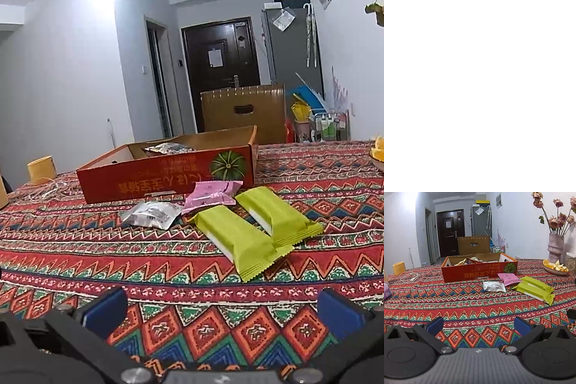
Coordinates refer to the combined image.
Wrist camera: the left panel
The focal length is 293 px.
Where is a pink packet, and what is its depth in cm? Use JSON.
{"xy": [211, 193], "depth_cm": 41.0}
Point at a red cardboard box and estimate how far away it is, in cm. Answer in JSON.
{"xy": [168, 175], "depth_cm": 47.6}
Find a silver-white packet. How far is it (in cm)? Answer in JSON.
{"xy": [152, 215], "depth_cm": 38.4}
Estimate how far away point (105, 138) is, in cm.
289.2
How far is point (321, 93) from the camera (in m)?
2.777
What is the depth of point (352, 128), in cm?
183.2
